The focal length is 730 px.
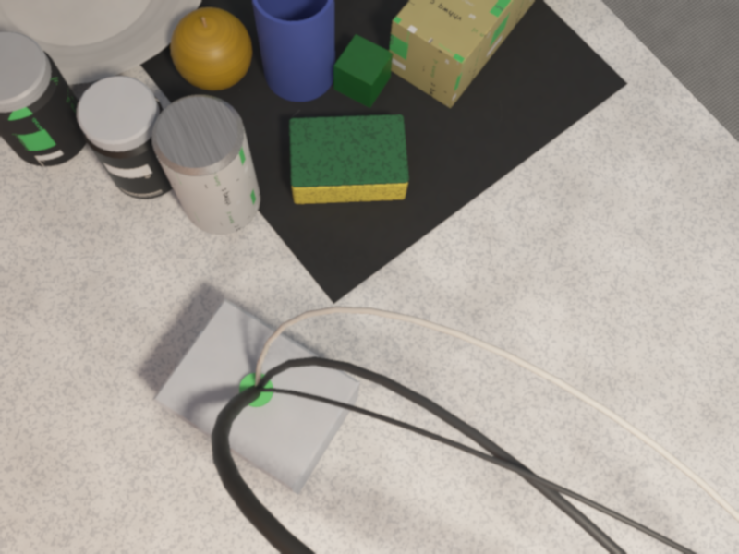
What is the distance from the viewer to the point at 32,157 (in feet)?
2.049

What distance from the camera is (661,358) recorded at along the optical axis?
0.615 m

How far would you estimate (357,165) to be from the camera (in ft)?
2.015

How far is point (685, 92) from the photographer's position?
69.8cm

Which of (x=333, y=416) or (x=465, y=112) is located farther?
(x=465, y=112)

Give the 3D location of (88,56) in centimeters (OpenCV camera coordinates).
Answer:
(-25.8, -20.2, 67.0)

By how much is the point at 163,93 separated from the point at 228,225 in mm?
157

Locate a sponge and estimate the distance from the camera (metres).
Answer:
(348, 159), 0.616 metres

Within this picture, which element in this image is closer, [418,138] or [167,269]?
[167,269]

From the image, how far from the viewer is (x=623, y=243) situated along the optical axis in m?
0.647

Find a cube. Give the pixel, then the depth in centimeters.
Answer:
[362, 70], 64.4 centimeters

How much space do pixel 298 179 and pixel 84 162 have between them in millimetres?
201

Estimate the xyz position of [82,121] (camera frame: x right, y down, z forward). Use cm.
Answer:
(-21.6, -11.7, 54.9)

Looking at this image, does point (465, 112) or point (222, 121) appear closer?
point (222, 121)

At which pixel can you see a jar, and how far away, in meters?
(124, 134), 0.547 meters

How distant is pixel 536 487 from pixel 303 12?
18.94 inches

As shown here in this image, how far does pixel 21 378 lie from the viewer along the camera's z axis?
23.19 inches

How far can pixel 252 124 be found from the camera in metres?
0.666

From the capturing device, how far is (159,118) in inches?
20.83

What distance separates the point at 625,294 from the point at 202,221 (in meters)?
0.366

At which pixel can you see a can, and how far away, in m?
[208,162], 0.518 m
